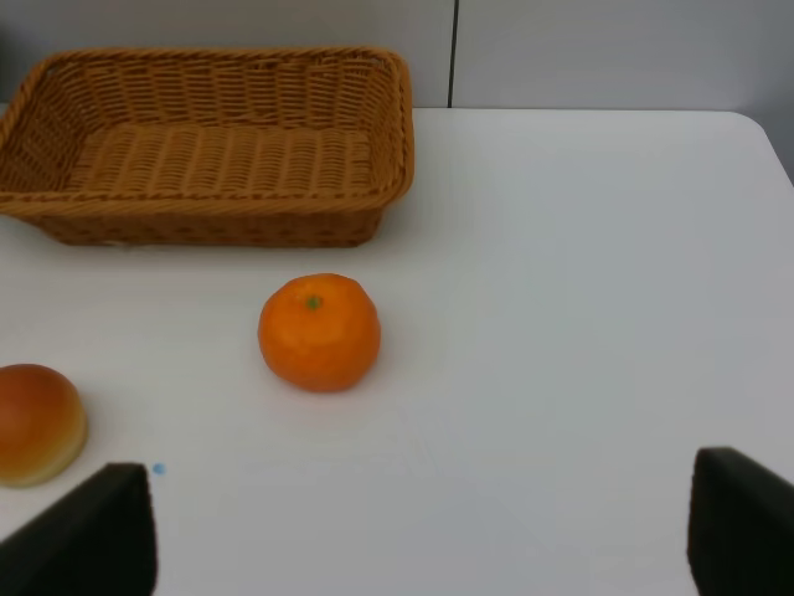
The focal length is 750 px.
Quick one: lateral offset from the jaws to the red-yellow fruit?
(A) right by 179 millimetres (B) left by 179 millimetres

B

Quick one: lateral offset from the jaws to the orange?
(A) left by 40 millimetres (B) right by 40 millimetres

A

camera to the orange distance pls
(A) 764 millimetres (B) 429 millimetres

B

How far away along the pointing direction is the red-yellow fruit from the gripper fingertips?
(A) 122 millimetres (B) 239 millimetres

B

